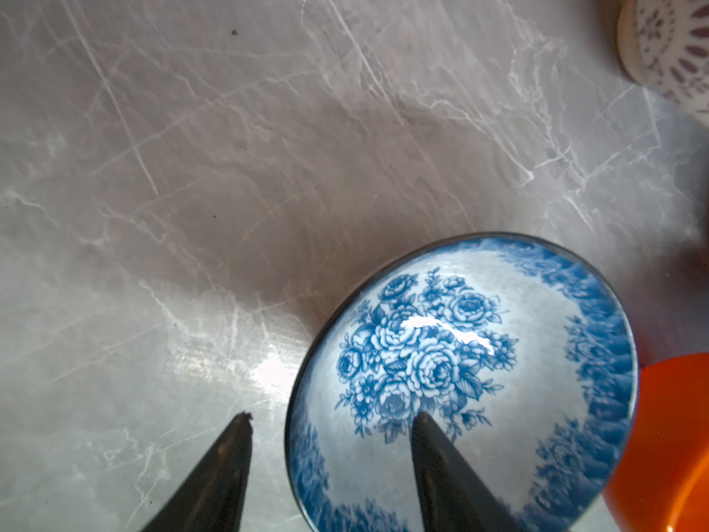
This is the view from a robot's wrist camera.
Question: Quick sanity check: is the blue-and-white floral bowl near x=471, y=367 closer than 20cm to the end effector tips?
Answer: Yes.

